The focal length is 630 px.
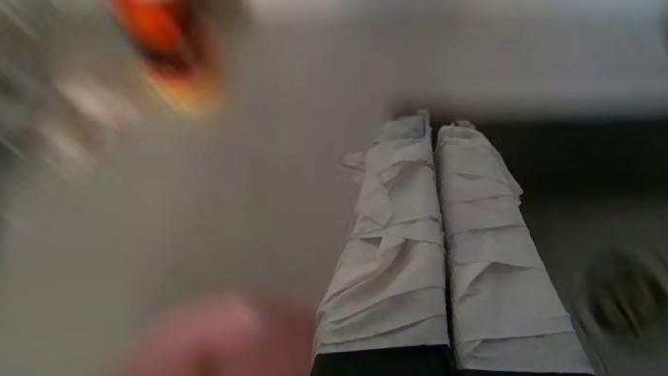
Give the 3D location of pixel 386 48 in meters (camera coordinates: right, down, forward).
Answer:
(0.045, -0.119, 0.527)

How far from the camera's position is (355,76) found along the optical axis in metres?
0.517

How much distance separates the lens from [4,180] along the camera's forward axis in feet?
1.558

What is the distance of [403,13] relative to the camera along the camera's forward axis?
0.535 meters

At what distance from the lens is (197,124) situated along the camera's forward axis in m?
0.498

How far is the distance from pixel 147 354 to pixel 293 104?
219 mm

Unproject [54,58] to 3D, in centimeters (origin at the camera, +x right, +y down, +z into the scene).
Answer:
(-22.7, -10.5, 51.3)

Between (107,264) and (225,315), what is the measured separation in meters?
0.102

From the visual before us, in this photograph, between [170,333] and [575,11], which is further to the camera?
[575,11]

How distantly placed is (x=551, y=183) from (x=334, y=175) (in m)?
0.253

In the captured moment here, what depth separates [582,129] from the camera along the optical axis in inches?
20.59

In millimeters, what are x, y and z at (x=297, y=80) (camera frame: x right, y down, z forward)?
(-30, -89, 515)

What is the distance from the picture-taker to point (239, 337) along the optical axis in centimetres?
42.2

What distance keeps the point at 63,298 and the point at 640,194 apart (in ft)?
1.799

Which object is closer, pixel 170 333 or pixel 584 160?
pixel 170 333

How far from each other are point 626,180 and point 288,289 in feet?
1.220

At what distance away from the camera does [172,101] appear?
49.8cm

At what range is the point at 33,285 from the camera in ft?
1.468

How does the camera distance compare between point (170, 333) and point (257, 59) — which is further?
point (257, 59)

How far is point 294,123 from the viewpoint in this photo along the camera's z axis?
498 mm

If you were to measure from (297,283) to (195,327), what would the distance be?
0.077 meters
